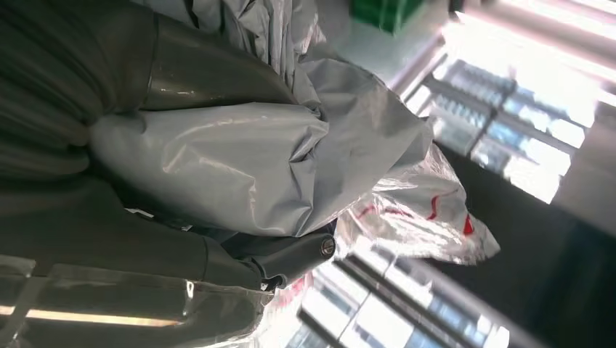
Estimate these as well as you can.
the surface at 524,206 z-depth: 33.3 cm
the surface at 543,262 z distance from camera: 30.7 cm
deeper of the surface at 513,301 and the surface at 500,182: the surface at 500,182
